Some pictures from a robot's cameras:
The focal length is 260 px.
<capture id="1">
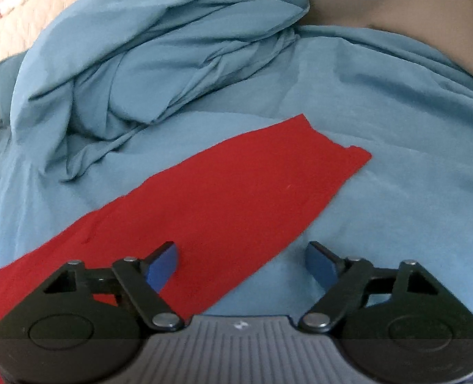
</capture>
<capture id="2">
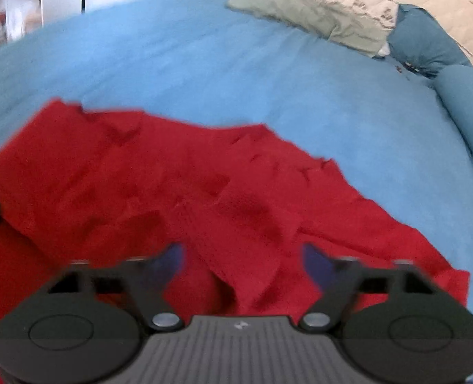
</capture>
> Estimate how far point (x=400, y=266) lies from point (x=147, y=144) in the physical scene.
About 256 millimetres.
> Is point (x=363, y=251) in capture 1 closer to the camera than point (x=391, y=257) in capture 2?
Yes.
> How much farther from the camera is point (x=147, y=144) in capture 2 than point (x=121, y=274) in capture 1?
183 millimetres.
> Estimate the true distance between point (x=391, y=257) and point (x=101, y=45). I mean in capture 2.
About 729 millimetres.
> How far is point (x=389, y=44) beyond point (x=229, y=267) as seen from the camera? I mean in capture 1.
About 152 millimetres.
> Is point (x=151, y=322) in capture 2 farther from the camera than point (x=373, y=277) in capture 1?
No.
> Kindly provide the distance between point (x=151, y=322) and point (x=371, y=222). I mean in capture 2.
About 240 millimetres.
